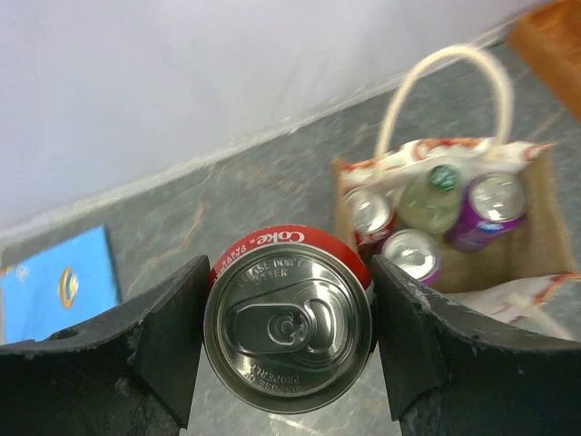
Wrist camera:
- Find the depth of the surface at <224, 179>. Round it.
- About 22 inches.
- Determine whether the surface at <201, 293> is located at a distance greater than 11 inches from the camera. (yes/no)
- No.
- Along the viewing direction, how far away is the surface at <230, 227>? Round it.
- About 21 inches.
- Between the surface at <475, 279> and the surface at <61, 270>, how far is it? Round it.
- About 23 inches.
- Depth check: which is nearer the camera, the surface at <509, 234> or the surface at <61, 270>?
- The surface at <509, 234>.
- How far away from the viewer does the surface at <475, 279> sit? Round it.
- About 17 inches.
